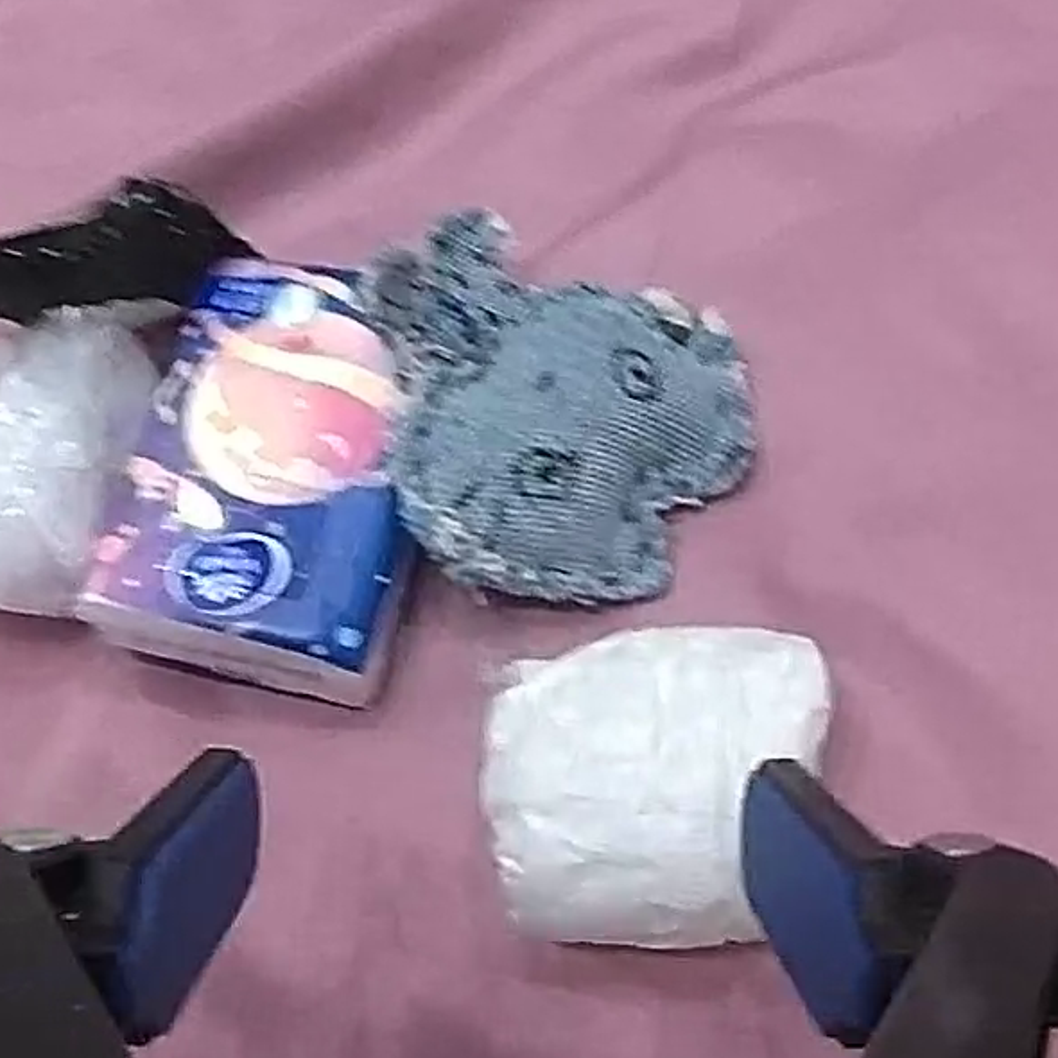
Tap the blue tissue pack on its right side, camera view. Does the blue tissue pack end up farther or closer, relative to the fluffy blue-grey plush?
Farther.
A person stands opposite the camera, facing it. Is 'reach right from the fluffy blue-grey plush' the right advice for getting the blue tissue pack?
Yes.
